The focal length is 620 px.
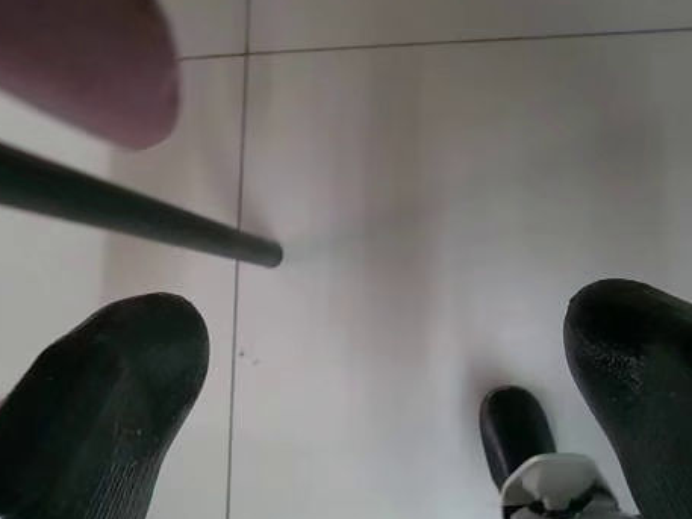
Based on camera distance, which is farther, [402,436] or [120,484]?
[402,436]

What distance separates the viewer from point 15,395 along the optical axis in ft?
0.220

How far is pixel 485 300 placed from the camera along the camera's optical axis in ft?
2.274

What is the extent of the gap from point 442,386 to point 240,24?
51.1 cm

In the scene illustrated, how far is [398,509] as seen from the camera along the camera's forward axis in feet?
2.272

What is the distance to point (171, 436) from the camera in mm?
92

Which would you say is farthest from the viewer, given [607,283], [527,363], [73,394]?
[527,363]

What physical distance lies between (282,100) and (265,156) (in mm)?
73

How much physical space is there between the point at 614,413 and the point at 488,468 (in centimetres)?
63.3

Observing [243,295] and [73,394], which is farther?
[243,295]

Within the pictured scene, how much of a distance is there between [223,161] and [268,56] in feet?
0.468

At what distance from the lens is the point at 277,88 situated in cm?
76.5

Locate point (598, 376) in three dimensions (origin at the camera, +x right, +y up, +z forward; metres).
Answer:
(0.038, -0.018, 0.093)

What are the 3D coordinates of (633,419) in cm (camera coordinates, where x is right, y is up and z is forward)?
(4.0, -2.2, 8.5)

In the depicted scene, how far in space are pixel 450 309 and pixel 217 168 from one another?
1.101ft

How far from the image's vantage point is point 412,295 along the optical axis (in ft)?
2.331

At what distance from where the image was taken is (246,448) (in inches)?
28.99

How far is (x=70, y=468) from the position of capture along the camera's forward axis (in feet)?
0.200

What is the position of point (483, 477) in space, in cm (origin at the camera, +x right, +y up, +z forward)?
(15.3, -24.1, 67.6)

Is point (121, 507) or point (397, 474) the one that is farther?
point (397, 474)

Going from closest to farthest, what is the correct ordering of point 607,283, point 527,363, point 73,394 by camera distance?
1. point 73,394
2. point 607,283
3. point 527,363

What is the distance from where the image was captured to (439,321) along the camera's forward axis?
701 millimetres

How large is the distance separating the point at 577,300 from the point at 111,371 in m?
0.070
